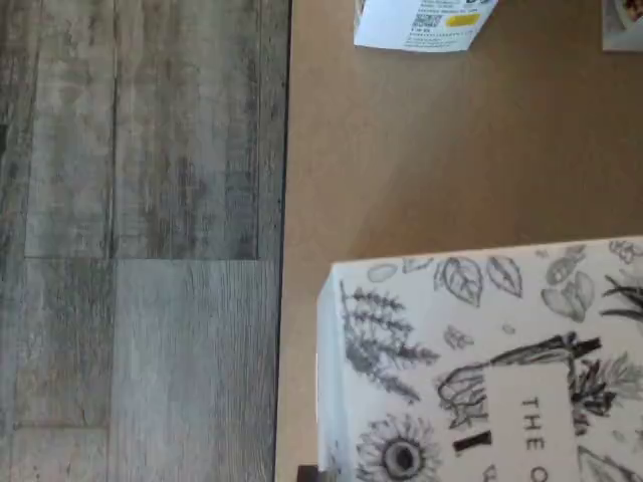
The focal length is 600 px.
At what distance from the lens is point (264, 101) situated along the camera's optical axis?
0.38 meters

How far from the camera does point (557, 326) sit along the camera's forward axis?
0.11 meters

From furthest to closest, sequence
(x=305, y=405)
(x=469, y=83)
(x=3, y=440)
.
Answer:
(x=3, y=440), (x=469, y=83), (x=305, y=405)

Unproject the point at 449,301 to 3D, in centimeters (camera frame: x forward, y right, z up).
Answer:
(11.0, 2.2, -0.9)

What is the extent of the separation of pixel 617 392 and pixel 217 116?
0.31 meters

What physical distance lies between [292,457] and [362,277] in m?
0.20

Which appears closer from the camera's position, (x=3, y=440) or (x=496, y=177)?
(x=496, y=177)

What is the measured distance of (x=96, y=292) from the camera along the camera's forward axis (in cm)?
35.5

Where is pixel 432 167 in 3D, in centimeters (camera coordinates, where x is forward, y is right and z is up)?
(30.1, 5.1, 4.2)

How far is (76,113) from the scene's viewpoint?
14.46 inches

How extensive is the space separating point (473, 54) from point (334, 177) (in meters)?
0.10

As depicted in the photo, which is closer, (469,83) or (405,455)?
(405,455)

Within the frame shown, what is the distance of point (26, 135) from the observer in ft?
1.19

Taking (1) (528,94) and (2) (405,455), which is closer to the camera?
(2) (405,455)

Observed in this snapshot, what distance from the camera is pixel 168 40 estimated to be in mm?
377

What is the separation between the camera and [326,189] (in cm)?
29.7

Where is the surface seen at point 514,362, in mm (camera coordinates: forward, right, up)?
(108, 33, -20)

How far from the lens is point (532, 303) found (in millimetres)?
110

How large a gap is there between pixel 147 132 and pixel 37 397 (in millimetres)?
166

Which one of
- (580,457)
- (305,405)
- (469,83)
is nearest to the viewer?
(580,457)

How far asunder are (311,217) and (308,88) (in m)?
0.07

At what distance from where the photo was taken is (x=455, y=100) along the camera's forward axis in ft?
1.00

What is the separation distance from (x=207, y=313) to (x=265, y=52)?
0.17 m
